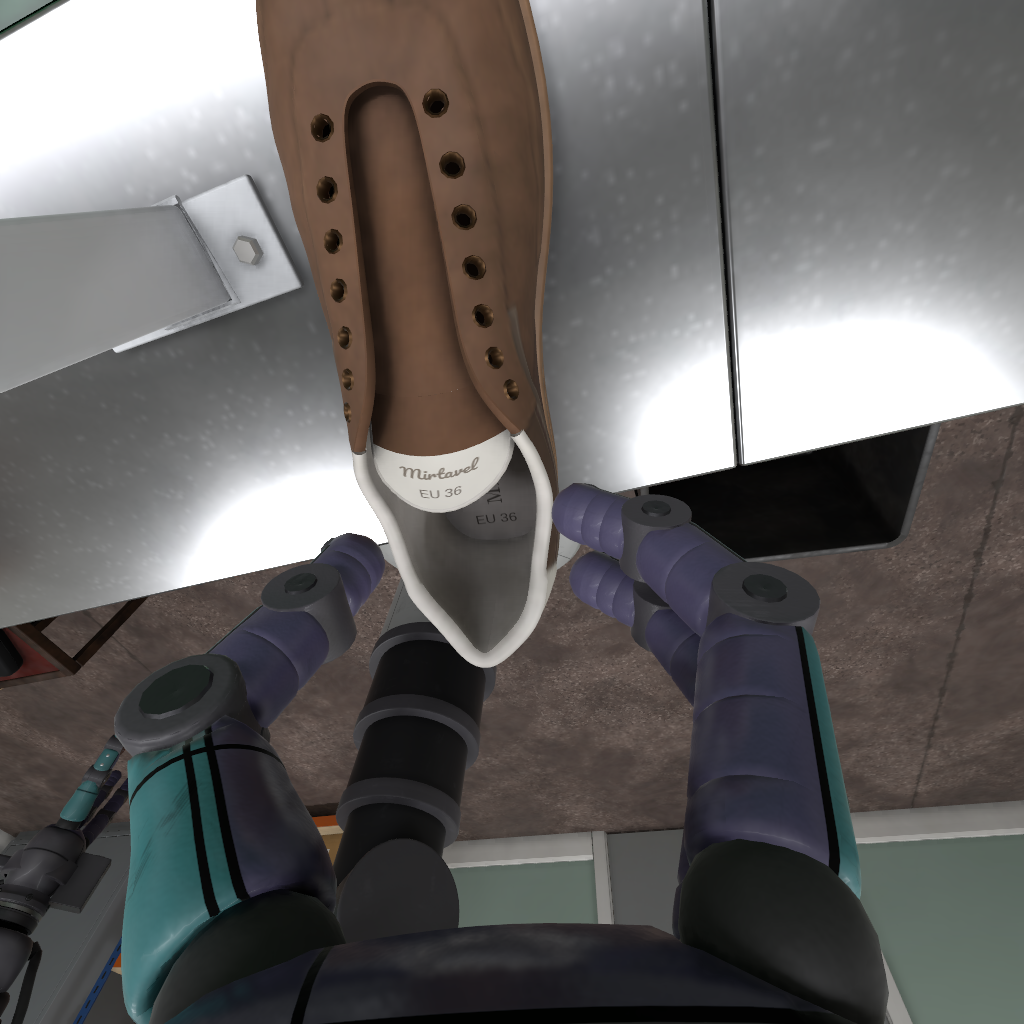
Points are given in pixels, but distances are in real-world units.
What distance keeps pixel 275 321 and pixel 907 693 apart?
6.233ft

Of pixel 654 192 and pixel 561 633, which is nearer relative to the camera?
pixel 654 192

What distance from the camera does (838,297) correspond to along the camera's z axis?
0.640 feet

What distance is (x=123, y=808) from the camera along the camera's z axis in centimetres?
224.0

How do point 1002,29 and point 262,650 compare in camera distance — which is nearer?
point 262,650

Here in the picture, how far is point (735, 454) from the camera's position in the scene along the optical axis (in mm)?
237

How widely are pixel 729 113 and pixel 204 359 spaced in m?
0.231

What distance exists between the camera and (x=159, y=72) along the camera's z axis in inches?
6.64

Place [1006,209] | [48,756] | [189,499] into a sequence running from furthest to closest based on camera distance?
1. [48,756]
2. [189,499]
3. [1006,209]

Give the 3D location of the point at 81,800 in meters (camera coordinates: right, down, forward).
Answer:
(-0.320, 0.215, 0.367)

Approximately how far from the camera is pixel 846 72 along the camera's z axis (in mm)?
158

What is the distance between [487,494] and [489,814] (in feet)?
7.287

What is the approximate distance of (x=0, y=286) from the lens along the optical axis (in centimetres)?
12.2

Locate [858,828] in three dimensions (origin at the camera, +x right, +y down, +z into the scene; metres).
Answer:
(1.286, 1.175, 1.830)

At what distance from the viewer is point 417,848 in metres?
0.389

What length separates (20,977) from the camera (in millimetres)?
1865

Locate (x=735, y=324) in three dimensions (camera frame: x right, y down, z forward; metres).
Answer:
(0.092, -0.077, 0.203)

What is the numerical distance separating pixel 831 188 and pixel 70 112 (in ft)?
0.896

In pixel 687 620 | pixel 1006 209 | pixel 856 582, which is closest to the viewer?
pixel 687 620

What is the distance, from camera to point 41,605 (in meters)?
0.329

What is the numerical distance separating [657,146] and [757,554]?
2.618ft

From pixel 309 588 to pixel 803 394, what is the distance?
223mm

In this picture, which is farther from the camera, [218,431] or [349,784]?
[349,784]
